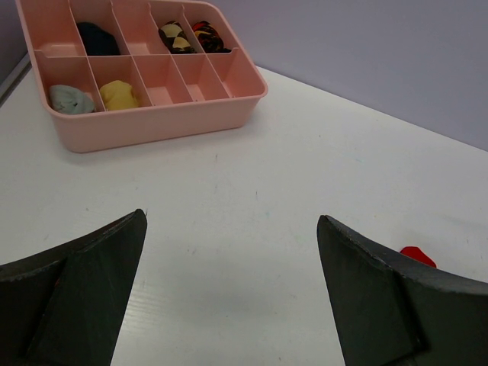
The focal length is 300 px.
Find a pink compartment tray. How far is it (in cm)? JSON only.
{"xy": [200, 91], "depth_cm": 53.1}
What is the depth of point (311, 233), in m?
0.457
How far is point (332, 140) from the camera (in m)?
0.587
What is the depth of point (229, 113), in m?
0.462
